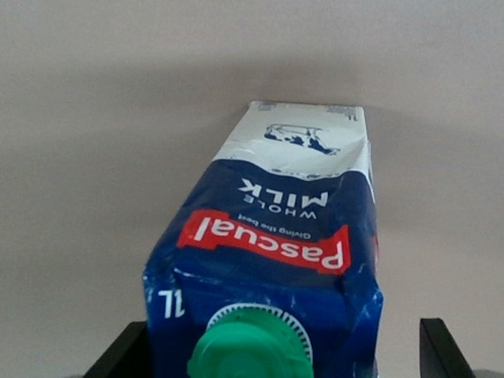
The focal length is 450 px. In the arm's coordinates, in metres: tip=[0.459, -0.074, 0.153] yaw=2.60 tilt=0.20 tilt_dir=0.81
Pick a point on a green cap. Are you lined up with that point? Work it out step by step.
Green cap: pixel (250, 372)
Going straight down, the gripper lands at: (286, 326)
Error right in the image ≈ -0.006 m
Error up in the image ≈ 0.019 m, after correcting for the viewing angle (in raw pixels, the point is below the landing spot)
Image right, in the arm's axes = (cos(yaw), sin(yaw)) = (cos(2.60), sin(2.60)) = (-0.857, 0.516)
Image up, in the arm's axes = (-sin(yaw), cos(yaw)) = (-0.516, -0.857)
Move = error right · image right + error up · image up = -0.006 · (-0.857, 0.516) + 0.019 · (-0.516, -0.857) = (-0.005, -0.019) m
Goal = tip + move = (0.459, -0.074) + (-0.005, -0.019) = (0.454, -0.093) m
Length of the move = √((-0.005)² + (-0.019)²) = 0.01965 m
Lined up (within 0.02 m)? 0.01965 < 0.02, so yes
